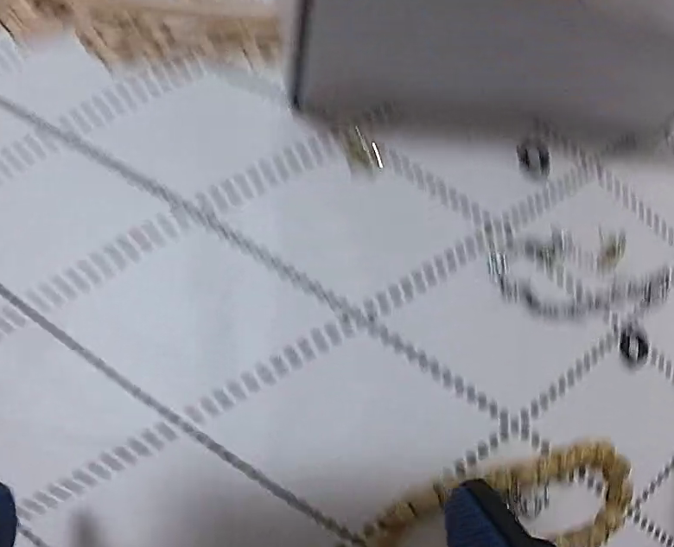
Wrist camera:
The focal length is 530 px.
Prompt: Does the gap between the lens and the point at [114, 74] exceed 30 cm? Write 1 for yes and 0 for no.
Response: 0

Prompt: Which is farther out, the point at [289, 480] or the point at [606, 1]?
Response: point at [606, 1]

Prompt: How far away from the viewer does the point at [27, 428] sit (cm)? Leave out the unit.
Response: 13.6

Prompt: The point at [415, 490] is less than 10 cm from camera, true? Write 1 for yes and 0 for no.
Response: 0

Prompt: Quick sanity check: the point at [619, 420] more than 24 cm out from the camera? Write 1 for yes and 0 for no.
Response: 0

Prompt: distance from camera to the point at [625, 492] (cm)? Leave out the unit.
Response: 16.3

